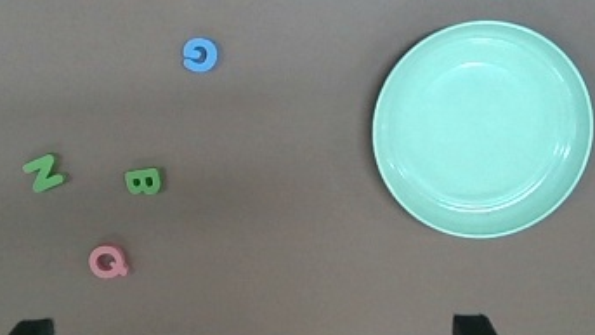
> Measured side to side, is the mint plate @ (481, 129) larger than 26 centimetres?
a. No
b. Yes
a. No
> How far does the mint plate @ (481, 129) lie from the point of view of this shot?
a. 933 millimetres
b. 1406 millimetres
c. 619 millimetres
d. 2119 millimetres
c. 619 millimetres
